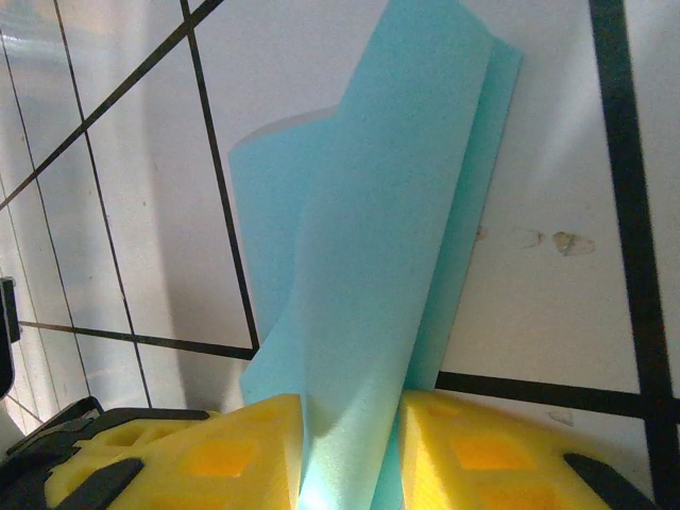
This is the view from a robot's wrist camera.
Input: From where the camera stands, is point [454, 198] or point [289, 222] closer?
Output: point [454, 198]
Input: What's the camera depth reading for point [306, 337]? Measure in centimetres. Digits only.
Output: 9.2
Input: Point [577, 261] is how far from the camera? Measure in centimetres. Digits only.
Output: 6.5
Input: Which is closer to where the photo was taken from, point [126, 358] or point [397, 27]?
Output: point [397, 27]
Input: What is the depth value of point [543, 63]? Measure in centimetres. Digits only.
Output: 6.3
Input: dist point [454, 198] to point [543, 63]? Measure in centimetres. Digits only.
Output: 2.5
